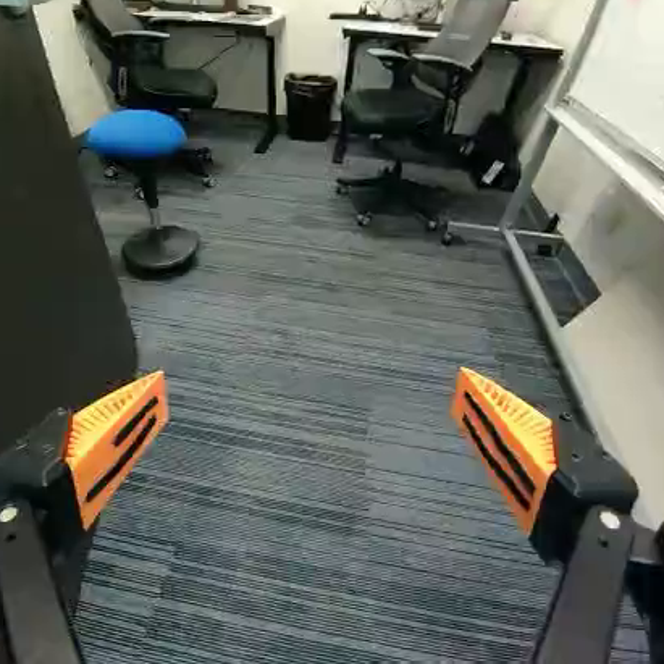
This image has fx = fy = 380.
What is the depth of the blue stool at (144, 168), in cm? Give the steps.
Physical size ≈ 59.2 cm
Edges: (125, 110), (178, 269)
Size in pixels = √((178 - 125)² + (269 - 110)²) = 168 px
Depth = focal length · physical size / size in pixels = 380 · 59.2 / 168 = 133.9 cm
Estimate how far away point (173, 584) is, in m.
0.82
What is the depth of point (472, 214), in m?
2.17
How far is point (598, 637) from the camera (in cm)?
7.4
